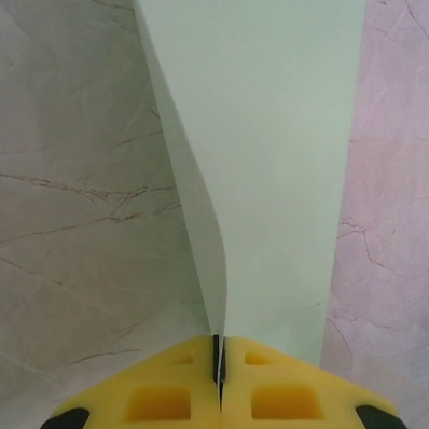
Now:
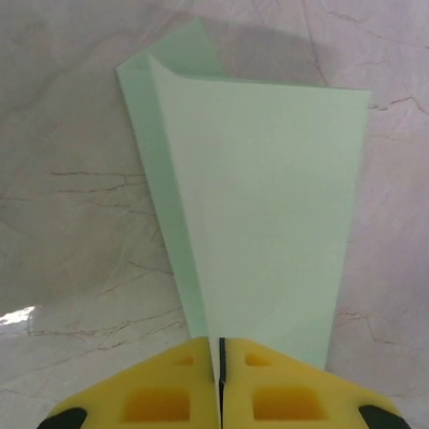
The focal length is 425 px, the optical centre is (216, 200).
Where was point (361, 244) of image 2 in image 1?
[362, 146]
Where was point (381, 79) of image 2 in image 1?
out of view
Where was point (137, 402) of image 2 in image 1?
on the gripper
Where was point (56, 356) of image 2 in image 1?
[62, 219]
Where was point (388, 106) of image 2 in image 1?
[387, 1]
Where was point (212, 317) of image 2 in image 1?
[230, 200]
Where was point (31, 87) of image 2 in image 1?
out of view
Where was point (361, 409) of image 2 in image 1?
on the gripper
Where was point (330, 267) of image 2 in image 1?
[336, 166]
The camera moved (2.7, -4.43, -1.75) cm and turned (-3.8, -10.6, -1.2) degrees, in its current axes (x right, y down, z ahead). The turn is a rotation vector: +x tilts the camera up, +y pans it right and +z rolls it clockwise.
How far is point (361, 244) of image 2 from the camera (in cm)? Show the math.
Same point in image 1: (362, 146)
Lens distortion: small
Corrected for the turn = (362, 146) rotated by (3.8, 10.6, 1.2) degrees = (461, 115)
Disparity in y = 115 - 244 = -129 px
Pixels from centre = 115 - 200 = -85 px
Depth = (focal length * move down - pixels from centre * move ahead) / disparity = (425 * (-4.43) - (-85) * (-1.75)) / (-129) = (-1882.75 - 148.75) / (-129) = -2031.5 / (-129) = 15.7 cm
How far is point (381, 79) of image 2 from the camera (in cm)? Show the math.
Same point in image 1: out of view, so can't triangulate
Depth by eye: about 14.0 cm
